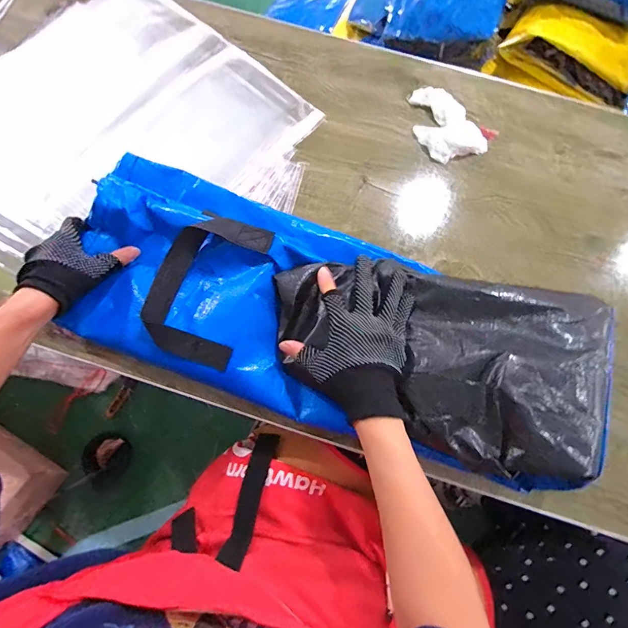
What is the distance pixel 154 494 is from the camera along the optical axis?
2.874 ft

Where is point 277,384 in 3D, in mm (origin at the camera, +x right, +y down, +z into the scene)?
(-42, 83, 431)

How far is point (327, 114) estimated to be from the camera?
0.562m

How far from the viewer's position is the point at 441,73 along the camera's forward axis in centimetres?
58.4

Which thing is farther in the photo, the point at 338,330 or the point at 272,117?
the point at 272,117

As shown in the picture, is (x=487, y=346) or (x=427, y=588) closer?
(x=427, y=588)

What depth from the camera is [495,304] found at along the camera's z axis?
0.402 m

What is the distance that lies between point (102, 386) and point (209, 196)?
26.10 inches

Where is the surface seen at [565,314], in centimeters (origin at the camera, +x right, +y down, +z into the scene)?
(27.5, 0.1, 38.6)

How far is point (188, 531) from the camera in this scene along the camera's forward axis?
45.2 centimetres

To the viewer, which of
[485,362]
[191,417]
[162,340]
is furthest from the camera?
[191,417]

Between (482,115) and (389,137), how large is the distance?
151mm

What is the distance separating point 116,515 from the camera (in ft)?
2.793

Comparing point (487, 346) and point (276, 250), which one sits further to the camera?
point (276, 250)

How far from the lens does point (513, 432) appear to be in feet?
1.101

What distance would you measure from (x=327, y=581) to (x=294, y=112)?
24.78 inches

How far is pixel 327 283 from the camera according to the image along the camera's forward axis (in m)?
0.399

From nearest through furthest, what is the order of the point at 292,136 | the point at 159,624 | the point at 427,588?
the point at 159,624 → the point at 427,588 → the point at 292,136

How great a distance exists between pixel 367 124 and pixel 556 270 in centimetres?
34.3

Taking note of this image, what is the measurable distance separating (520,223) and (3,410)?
1.149 metres

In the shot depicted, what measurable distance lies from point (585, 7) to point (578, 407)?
88.0cm

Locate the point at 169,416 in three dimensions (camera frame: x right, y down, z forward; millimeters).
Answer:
(-350, 250, 905)

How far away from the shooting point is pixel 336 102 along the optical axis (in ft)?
1.856
